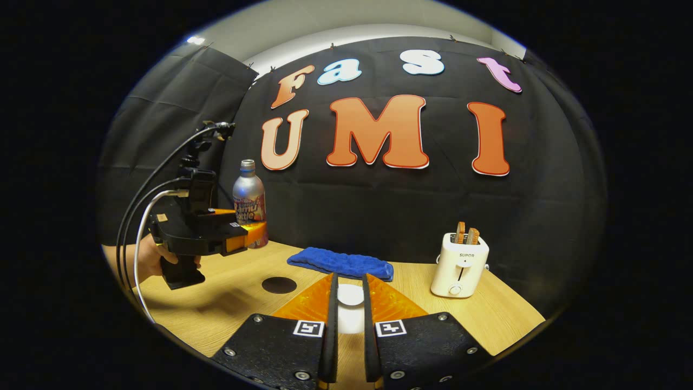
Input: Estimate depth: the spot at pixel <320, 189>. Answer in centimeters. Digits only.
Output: 65.5
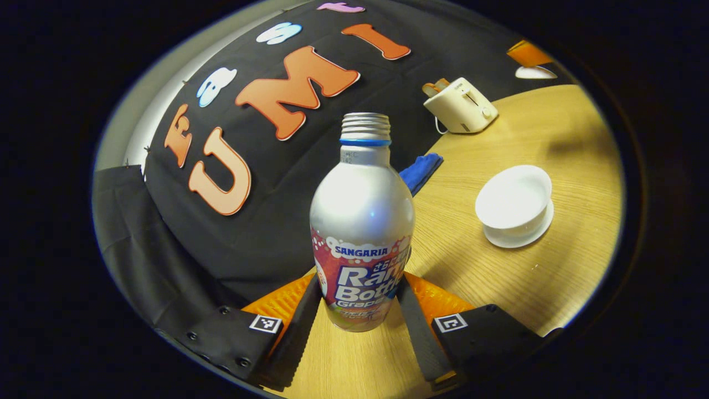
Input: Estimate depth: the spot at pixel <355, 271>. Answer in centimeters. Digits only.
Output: 8.4
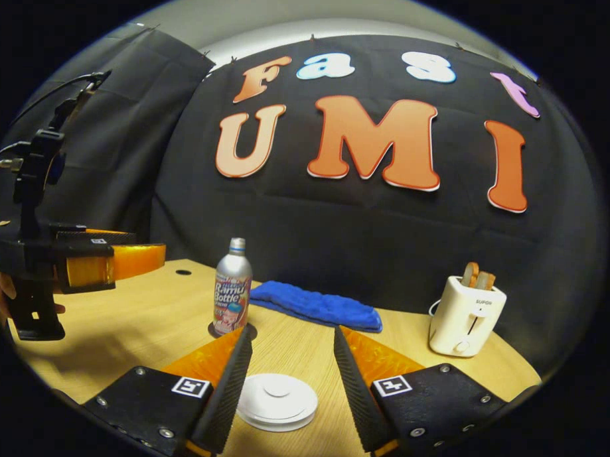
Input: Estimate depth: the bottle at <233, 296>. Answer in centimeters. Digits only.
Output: 30.4
